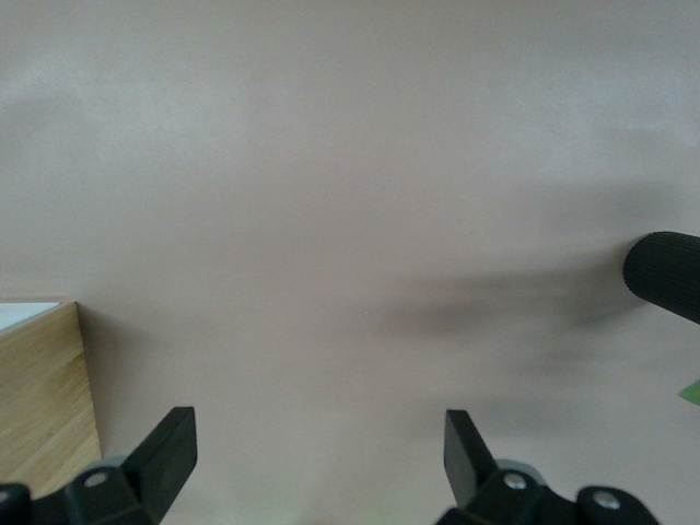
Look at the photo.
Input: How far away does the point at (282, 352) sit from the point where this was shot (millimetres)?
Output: 600mm.
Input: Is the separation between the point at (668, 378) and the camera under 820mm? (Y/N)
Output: Y.
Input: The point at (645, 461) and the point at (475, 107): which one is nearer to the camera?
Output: The point at (475, 107).
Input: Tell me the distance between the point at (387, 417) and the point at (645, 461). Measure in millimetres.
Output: 403mm.
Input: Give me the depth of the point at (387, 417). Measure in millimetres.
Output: 624mm.
